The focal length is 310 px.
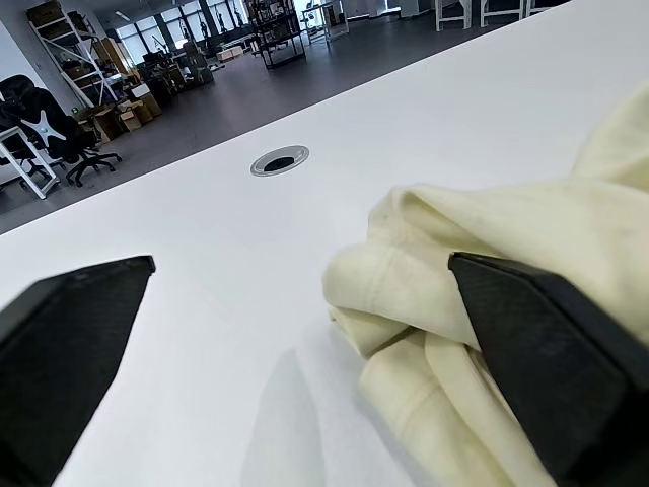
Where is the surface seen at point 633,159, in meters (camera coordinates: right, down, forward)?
(0.150, -0.047, 0.147)

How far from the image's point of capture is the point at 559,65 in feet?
1.124

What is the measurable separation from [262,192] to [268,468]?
24.0 centimetres

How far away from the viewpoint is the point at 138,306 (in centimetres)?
9.1

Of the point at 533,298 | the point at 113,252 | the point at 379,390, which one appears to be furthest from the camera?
the point at 113,252

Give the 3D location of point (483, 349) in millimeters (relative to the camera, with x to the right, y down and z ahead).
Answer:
(40, 23, 78)

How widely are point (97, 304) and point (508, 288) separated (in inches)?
3.73

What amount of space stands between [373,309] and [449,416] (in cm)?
4.0

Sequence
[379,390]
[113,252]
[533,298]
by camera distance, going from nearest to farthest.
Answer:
1. [533,298]
2. [379,390]
3. [113,252]

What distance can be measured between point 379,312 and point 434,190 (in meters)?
0.048

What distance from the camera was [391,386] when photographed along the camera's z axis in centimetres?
10.7

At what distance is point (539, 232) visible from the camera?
8.5cm

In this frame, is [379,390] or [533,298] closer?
[533,298]

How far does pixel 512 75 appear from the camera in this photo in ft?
1.166

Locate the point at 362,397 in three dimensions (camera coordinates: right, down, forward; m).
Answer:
(0.014, 0.051, 0.113)

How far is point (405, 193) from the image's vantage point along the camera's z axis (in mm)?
119

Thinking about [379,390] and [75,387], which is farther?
[379,390]

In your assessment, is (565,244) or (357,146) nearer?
(565,244)

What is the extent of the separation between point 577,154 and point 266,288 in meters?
0.214

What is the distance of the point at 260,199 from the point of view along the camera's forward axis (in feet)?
0.947

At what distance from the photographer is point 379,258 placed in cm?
11.2

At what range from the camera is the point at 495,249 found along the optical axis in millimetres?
89
